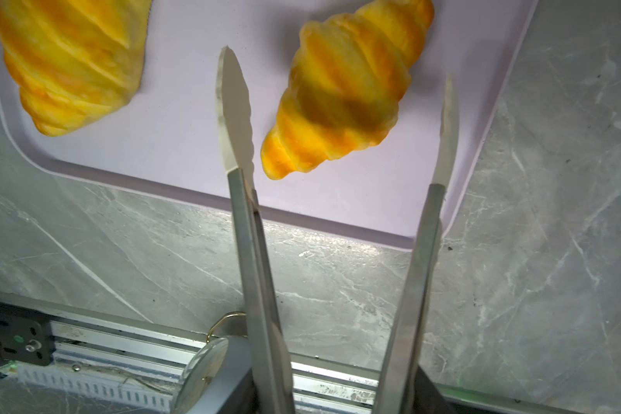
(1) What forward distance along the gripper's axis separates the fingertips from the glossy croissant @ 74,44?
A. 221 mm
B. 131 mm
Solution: B.
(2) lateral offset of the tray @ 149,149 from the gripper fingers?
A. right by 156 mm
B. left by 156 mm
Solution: B.
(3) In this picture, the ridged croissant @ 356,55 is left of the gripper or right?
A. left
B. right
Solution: B.
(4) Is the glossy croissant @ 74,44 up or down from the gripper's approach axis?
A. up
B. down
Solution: A.
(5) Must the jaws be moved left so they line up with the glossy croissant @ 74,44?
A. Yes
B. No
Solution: A.
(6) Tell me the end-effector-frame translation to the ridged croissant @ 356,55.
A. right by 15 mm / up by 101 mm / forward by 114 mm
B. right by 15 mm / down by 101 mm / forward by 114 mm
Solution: A.
